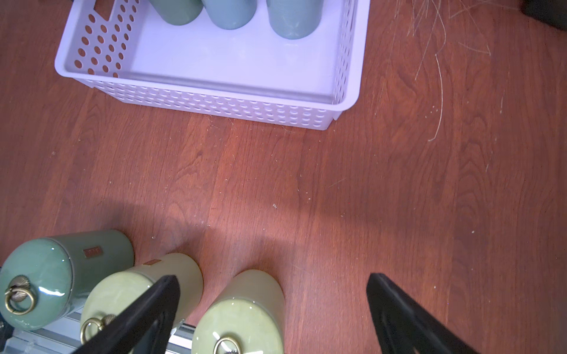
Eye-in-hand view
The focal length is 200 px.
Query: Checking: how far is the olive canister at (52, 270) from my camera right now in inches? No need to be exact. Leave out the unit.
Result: 7
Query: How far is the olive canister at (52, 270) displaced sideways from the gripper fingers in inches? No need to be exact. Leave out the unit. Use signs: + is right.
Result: -8
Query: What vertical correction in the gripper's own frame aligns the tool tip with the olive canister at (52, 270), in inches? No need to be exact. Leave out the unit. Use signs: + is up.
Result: -3
